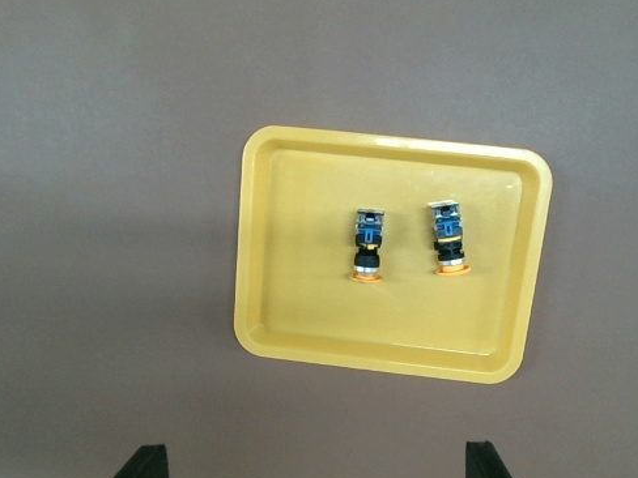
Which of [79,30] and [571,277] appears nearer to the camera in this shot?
[571,277]

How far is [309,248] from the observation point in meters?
0.598

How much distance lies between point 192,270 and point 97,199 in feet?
0.470

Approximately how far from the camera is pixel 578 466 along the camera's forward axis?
581mm

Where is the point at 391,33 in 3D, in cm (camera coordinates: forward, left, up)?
(55.1, -7.8, 22.1)

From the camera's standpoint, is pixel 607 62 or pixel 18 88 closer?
pixel 607 62

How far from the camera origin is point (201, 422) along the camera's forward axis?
2.130 ft

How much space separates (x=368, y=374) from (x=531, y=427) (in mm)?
208

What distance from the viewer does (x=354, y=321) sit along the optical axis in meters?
0.601

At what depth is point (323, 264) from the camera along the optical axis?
0.598m

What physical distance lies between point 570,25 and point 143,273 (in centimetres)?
55.8

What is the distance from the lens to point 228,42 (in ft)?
1.899

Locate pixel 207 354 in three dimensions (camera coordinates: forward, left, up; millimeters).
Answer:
(635, 139, -145)

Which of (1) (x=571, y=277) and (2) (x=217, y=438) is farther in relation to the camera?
(2) (x=217, y=438)

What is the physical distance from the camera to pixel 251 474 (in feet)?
2.130

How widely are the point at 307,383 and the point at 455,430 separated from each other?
19.1 centimetres

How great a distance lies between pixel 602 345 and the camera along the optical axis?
558mm

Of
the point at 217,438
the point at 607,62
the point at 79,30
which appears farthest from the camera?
the point at 217,438

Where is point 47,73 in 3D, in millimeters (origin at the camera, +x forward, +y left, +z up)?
(616, 315, 192)

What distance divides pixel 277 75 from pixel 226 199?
5.98 inches

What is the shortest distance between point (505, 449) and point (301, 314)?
301 millimetres

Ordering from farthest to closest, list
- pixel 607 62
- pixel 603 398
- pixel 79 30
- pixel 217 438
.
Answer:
pixel 217 438 > pixel 79 30 > pixel 603 398 > pixel 607 62

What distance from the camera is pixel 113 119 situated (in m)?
0.611
